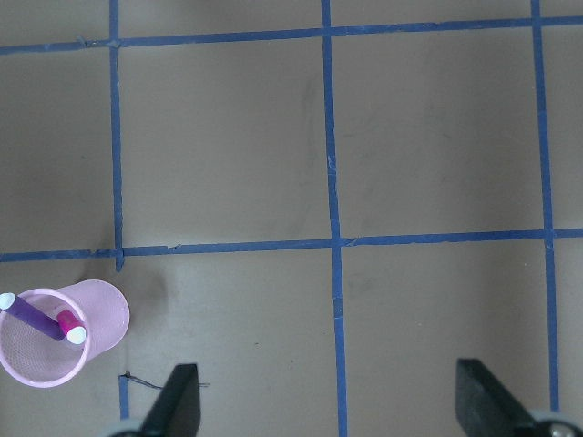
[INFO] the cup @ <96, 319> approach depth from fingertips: 23.5 centimeters
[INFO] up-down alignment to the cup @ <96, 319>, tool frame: Down 6.4 centimeters
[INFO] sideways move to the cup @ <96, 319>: Left 19.9 centimeters
